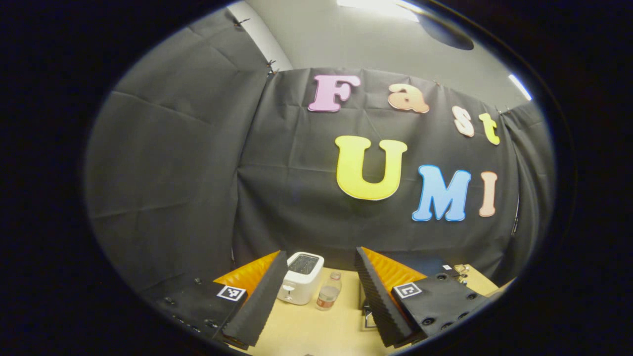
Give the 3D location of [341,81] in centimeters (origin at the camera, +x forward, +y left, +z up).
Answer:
(82.1, -15.6, 72.7)

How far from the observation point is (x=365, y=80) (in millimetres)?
781

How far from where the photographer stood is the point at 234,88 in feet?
2.05

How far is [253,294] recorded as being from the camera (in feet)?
0.23

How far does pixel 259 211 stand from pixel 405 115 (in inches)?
39.15

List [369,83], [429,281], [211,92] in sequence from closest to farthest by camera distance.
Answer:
[429,281]
[211,92]
[369,83]

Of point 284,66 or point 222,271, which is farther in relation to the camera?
point 284,66

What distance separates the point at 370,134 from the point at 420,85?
0.60m

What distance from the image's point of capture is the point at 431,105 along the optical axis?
663 millimetres

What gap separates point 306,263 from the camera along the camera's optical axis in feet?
1.72

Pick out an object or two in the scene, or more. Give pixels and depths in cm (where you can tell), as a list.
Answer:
- small bottle [329, 292]: 36.9 cm
- table [316, 331]
- white toaster [300, 277]: 42.0 cm

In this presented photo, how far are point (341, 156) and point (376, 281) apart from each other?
0.71 metres

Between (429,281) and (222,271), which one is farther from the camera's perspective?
(222,271)

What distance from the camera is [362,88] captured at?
77.9 centimetres

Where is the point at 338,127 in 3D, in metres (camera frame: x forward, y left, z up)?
(0.781, -0.109, 0.322)

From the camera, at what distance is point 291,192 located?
0.77 meters

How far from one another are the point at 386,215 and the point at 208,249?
0.86 meters

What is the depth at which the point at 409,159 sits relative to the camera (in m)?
0.69
